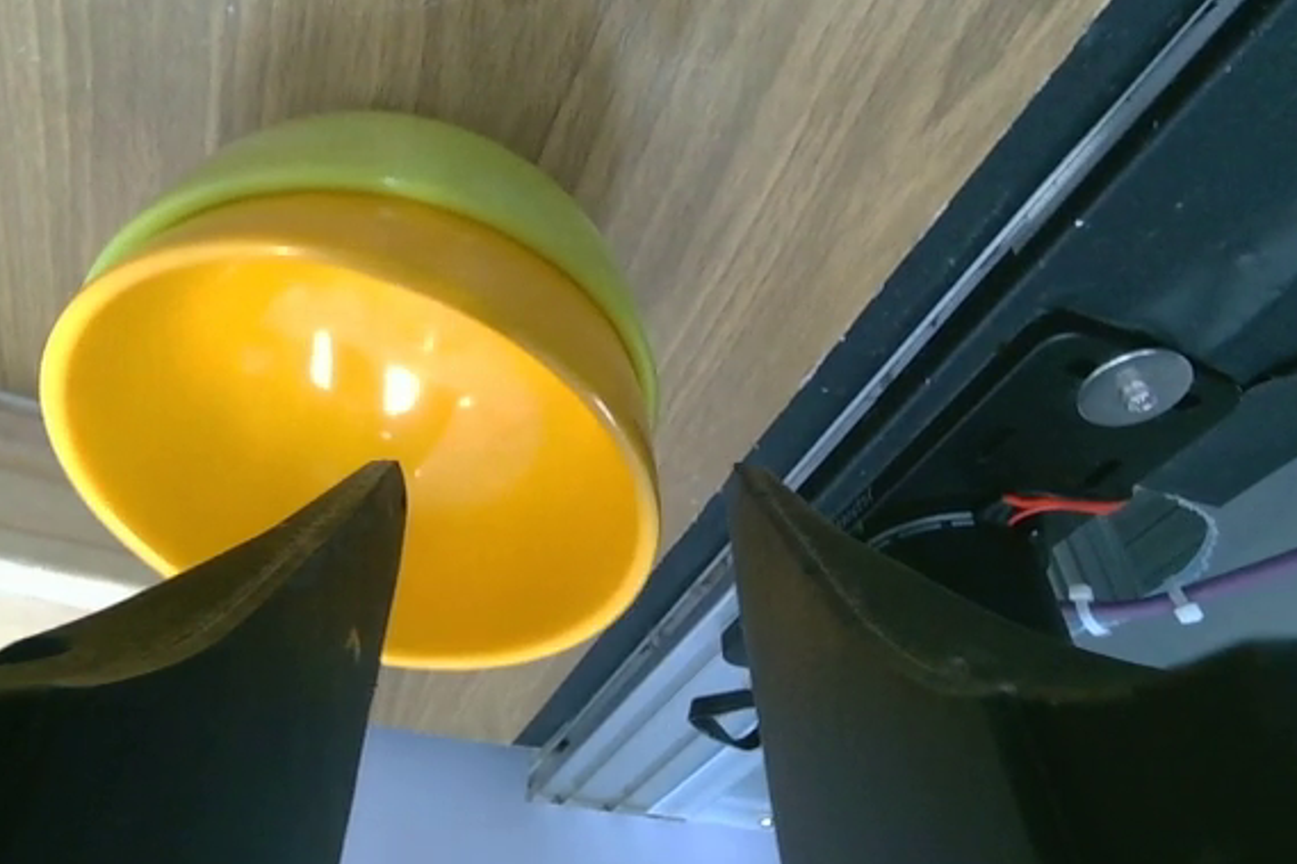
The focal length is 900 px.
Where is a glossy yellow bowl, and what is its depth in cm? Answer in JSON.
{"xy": [281, 343], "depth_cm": 20.0}
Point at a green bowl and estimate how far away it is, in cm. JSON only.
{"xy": [402, 156], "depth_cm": 14.6}
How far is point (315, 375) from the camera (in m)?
0.207
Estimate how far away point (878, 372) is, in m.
0.267
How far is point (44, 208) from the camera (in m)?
0.214
